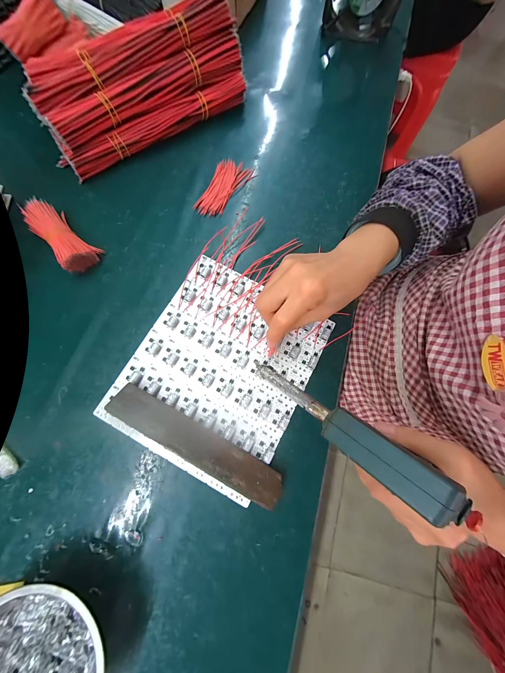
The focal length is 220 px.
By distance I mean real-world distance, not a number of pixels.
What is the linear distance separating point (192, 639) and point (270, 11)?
92.5 cm

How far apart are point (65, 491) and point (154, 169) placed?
0.44 metres

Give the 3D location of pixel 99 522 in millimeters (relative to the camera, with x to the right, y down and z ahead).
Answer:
(-161, 196, 237)

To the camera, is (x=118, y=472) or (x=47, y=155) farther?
(x=47, y=155)

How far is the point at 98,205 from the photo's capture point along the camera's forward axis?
325 mm

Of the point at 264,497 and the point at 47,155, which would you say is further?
the point at 47,155

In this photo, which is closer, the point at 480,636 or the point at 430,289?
the point at 430,289

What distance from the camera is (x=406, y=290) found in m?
0.33

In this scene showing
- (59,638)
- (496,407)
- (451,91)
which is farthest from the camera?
(451,91)

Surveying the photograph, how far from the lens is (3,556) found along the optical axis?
0.741 ft

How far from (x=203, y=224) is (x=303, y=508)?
384 millimetres

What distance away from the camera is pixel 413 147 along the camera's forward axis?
50.30 inches

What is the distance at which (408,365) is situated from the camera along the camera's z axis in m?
0.30

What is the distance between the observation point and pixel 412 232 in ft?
0.82

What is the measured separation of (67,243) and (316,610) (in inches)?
50.74

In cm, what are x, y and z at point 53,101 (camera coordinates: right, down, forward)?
(-24.6, -29.1, 27.8)

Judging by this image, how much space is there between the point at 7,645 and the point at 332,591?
1034 mm

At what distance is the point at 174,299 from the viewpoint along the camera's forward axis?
29.5 centimetres

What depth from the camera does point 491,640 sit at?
74.4 centimetres

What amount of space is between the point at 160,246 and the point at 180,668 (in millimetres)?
458

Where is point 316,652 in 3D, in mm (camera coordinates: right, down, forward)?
(221, 1085, 770)

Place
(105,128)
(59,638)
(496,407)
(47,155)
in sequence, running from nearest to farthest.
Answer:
(496,407) < (59,638) < (105,128) < (47,155)

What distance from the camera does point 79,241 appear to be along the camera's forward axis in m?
0.29
